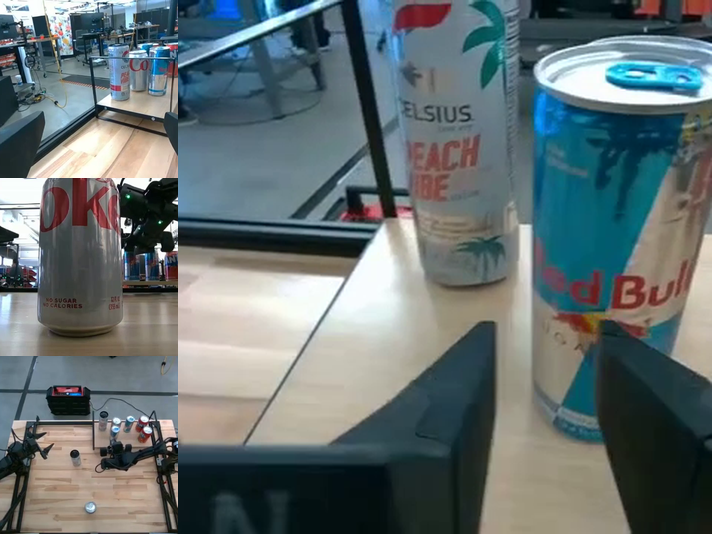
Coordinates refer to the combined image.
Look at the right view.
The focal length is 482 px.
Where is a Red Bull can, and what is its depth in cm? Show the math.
Pixel: (628, 239)
Edge pixels: (533, 238), (702, 240)
Size in the image = √((702 - 533)² + (240 - 238)²) = 169 px
Real size ≈ 4.9 cm
Depth = focal length · real size / size in the image = 482 · 4.9 / 169 = 14.0 cm
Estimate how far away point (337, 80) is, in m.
3.376
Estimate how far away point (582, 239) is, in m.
0.133
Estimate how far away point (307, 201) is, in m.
2.014
